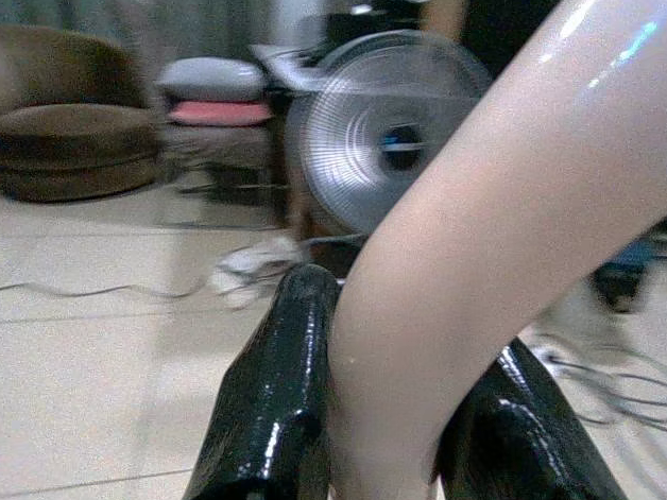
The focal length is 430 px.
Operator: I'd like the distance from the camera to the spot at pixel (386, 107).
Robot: 35.0 inches
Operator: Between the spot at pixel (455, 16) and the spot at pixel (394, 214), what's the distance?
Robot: 45.7 inches
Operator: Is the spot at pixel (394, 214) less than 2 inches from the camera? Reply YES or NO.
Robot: NO
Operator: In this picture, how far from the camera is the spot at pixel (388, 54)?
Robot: 35.0 inches
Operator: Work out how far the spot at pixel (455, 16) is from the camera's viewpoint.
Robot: 40.8 inches
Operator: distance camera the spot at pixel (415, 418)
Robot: 2.4 inches
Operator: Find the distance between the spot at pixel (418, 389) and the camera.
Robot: 2.4 inches
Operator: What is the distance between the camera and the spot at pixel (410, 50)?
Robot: 35.0 inches
